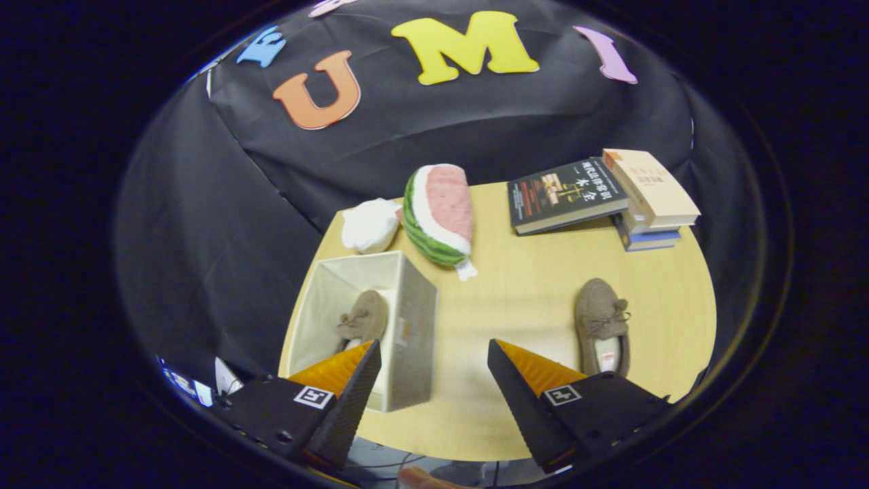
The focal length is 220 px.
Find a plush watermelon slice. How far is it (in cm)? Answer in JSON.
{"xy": [438, 214], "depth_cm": 42.1}
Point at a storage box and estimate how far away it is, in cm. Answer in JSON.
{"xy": [408, 319], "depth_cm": 30.9}
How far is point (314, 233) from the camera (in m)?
1.017
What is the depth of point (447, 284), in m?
0.462
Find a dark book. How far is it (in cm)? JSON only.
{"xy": [563, 193], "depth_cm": 41.3}
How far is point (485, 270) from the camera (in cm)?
45.6
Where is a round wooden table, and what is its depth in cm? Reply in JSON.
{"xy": [516, 299], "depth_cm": 39.2}
